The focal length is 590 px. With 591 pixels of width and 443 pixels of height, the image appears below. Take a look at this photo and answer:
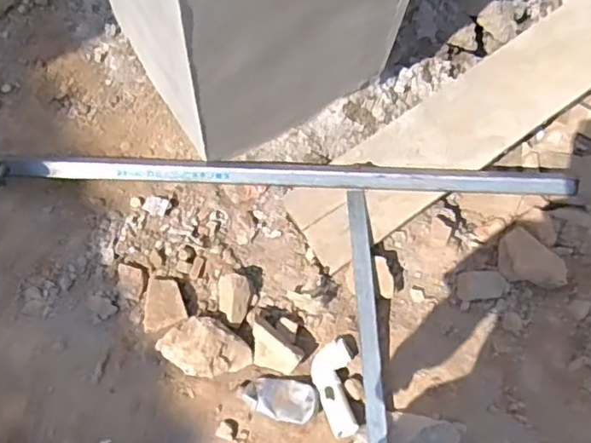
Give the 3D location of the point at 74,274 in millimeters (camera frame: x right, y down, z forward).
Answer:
(-508, 122, 1346)

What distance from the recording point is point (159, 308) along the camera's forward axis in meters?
1.270

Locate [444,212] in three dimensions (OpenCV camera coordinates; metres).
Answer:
(0.379, -0.023, 1.524)

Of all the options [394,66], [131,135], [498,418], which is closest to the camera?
[498,418]

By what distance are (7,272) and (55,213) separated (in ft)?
0.588

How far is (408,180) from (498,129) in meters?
0.284

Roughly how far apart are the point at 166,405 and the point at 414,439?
517mm

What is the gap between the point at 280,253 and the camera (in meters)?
1.386

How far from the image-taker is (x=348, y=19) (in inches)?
48.50

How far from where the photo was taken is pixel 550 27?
1572 mm

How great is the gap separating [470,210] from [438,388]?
53.4cm

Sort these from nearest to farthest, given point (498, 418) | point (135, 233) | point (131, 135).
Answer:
point (498, 418) → point (135, 233) → point (131, 135)

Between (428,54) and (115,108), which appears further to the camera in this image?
(428,54)

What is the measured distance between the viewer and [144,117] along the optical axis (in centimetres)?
151.1

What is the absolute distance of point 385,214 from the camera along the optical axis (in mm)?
1421

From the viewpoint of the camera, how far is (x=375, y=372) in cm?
123.7

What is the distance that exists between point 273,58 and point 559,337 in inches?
33.97

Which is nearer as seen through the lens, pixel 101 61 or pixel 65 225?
pixel 65 225

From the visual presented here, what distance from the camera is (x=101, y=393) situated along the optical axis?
1259 millimetres

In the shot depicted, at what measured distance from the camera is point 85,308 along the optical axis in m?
1.318

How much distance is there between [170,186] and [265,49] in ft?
1.433

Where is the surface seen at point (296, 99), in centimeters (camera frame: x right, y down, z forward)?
(0.2, -29.3, 142.1)

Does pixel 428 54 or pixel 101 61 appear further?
pixel 428 54
